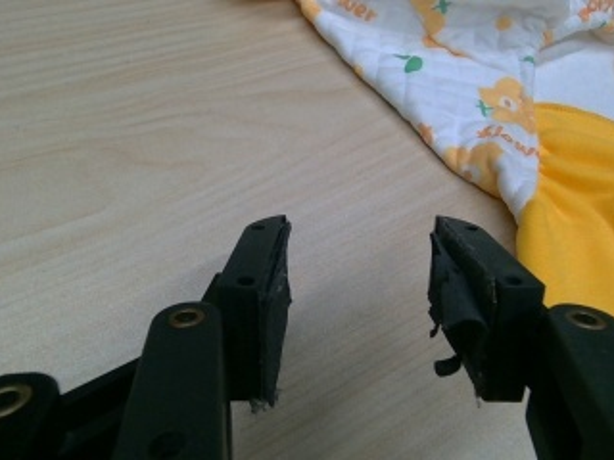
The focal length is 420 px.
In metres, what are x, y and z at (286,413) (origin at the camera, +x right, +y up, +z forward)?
(-0.005, -0.046, 0.105)

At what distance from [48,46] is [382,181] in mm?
138

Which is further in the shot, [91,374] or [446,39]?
[446,39]

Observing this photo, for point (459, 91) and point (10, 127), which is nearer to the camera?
point (10, 127)

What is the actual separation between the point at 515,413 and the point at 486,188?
0.249ft

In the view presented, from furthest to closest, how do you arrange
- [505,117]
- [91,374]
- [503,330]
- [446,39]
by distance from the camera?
[446,39], [505,117], [91,374], [503,330]

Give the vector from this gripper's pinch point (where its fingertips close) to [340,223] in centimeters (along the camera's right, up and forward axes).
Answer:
(-0.4, 1.0, 2.3)

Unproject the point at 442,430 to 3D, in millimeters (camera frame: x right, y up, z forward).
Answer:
(35, -52, 106)

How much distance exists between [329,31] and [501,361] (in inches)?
6.19

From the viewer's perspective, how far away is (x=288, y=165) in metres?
0.146

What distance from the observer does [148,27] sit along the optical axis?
0.579ft

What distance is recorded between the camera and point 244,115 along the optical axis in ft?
0.512

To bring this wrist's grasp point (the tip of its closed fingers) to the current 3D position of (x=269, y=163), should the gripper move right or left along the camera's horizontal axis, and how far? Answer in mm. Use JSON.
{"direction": "left", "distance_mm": 28}

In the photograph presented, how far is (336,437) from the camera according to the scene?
103 mm

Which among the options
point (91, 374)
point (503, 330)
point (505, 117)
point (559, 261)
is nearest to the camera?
point (503, 330)

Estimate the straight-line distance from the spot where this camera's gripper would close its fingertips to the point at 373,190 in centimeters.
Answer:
3.9

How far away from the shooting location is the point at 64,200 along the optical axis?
0.428 ft

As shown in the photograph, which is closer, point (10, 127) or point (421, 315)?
point (421, 315)

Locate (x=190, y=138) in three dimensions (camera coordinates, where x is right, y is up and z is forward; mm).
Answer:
(-40, 32, 148)

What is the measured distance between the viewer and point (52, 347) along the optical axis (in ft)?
0.355

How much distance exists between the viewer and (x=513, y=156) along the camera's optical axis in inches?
5.76

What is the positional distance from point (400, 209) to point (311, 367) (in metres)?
0.061

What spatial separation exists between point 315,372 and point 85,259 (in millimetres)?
72

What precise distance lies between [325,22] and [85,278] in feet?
0.463

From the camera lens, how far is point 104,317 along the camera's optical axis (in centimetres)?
11.4

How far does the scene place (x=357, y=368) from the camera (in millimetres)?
112

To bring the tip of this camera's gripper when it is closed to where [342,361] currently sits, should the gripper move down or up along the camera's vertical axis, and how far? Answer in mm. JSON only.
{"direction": "down", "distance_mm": 28}
